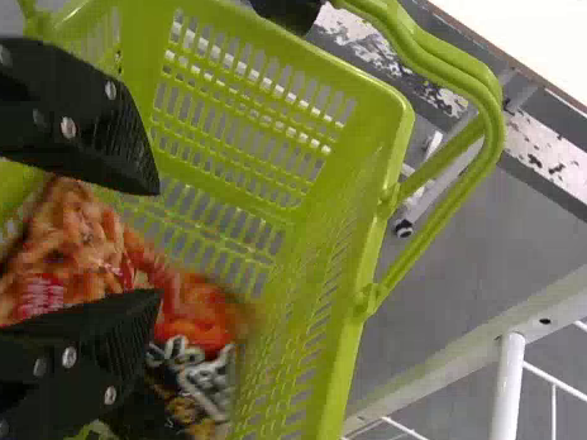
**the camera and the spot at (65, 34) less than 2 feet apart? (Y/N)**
Y

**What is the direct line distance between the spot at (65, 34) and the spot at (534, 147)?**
Approximately 7.3 feet

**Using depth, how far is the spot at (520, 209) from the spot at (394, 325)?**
Approximately 2.7 feet

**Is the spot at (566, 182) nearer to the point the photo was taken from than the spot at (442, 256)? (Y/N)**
N

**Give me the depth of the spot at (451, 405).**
Approximately 4.6 feet

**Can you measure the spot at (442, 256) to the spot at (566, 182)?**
Approximately 3.0 feet

